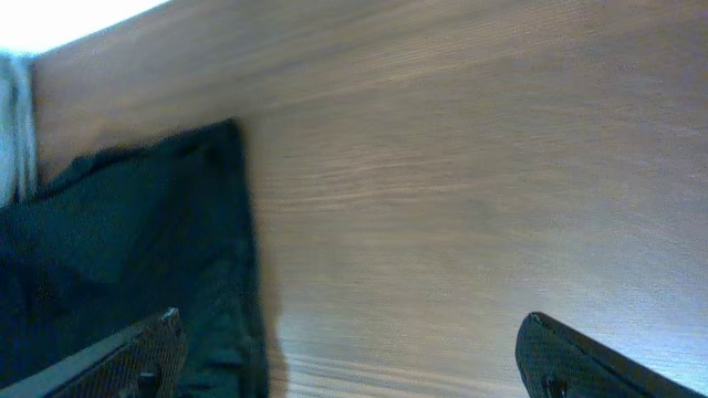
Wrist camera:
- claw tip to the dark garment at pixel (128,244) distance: 38.5 cm
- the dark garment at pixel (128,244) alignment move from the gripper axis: 24.6 cm left, then 13.8 cm down
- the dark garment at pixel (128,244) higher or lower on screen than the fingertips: higher
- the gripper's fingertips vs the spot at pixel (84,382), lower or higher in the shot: higher
